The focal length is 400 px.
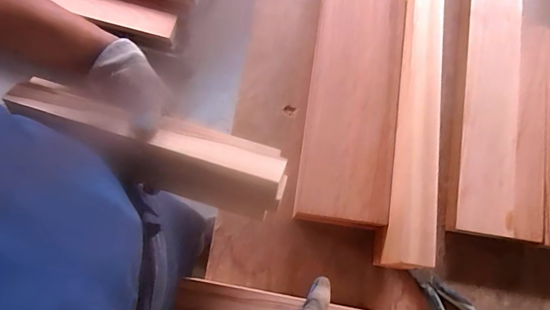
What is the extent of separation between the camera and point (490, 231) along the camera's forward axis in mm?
619

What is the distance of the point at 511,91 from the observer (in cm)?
66.4

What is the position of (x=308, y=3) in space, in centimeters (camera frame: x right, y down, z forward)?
(6.5, -28.8, 76.6)

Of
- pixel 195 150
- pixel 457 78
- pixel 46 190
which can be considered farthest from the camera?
pixel 457 78

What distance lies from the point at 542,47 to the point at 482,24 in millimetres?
106

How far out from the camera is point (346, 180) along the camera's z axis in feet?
1.958

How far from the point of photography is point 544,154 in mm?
652

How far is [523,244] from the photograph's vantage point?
0.645 meters

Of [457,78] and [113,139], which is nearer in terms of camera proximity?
[113,139]

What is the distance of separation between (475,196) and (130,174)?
1.720 ft

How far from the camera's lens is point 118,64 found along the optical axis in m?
0.480

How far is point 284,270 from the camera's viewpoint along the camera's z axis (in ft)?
2.114

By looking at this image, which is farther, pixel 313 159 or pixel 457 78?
pixel 457 78

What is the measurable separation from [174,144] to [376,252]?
14.34 inches

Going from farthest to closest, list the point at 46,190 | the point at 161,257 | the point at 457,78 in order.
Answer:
the point at 457,78, the point at 161,257, the point at 46,190

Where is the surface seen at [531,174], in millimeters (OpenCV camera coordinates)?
(419, 32, 641)

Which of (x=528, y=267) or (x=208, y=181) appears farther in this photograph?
(x=528, y=267)

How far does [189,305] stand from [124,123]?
24.3 centimetres

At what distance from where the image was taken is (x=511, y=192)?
2.074 ft

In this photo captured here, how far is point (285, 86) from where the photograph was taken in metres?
0.731

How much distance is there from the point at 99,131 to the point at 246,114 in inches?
12.93

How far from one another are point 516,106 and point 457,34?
0.166 meters

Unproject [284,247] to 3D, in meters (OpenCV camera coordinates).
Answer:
(0.015, 0.154, 0.653)
